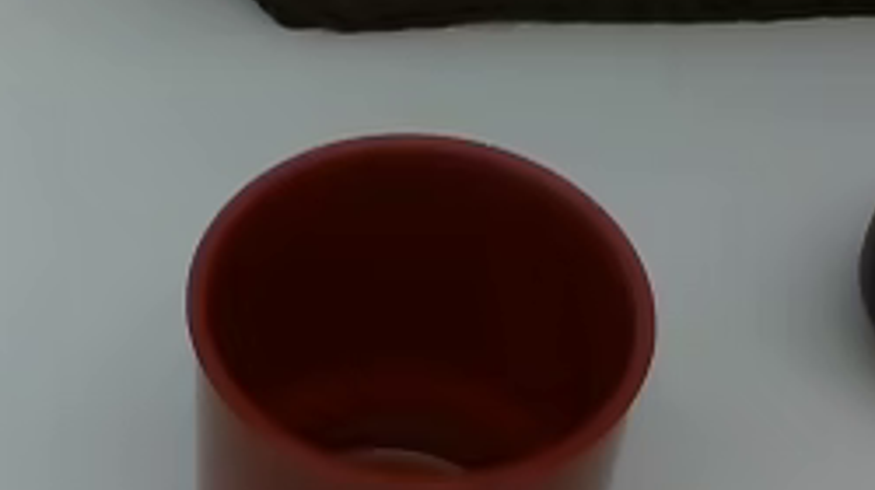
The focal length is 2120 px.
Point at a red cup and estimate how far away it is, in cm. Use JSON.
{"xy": [414, 306], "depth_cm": 41.7}
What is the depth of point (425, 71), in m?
0.525
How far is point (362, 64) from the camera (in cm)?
52.5
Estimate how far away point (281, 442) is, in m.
0.348
